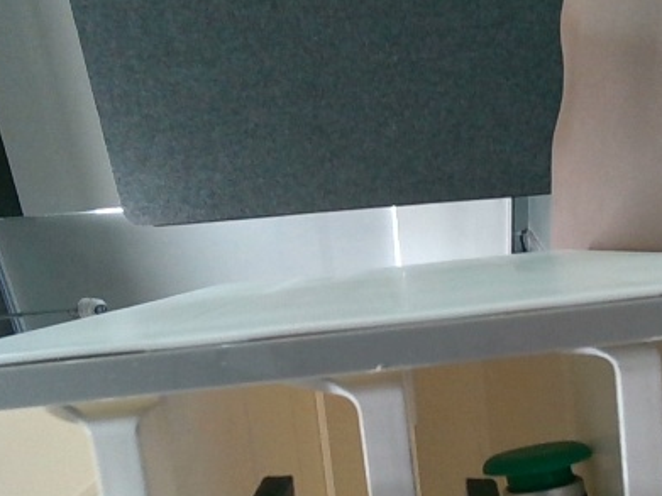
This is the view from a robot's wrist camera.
- Is the surface at 180,322 farther from the camera than the surface at 642,99, or is it the other way around?
- the surface at 642,99
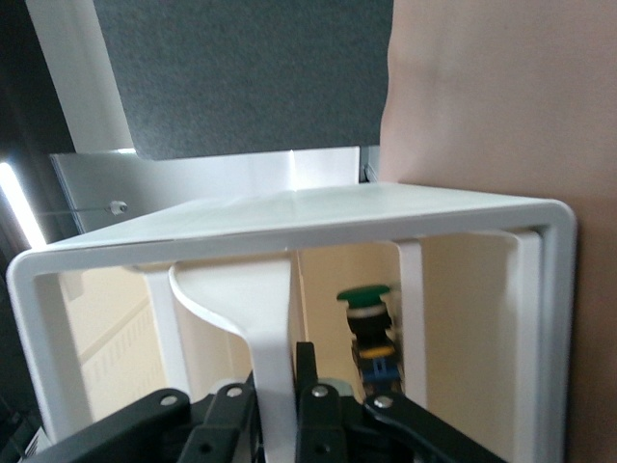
- Is the surface at 573,380 farther from the camera than the surface at 330,309, or is it the other way around?
- the surface at 330,309
